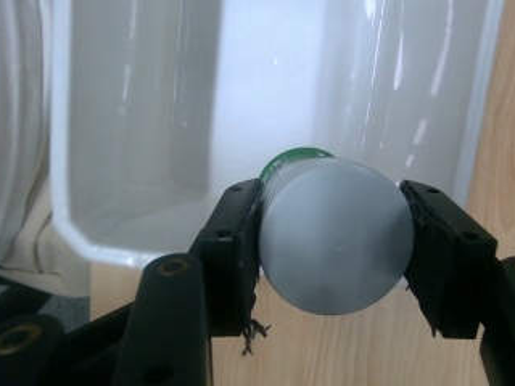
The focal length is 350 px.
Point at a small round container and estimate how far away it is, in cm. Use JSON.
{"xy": [332, 242], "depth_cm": 8.7}
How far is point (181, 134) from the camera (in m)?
0.266
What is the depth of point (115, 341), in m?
0.065
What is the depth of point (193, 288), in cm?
6.4
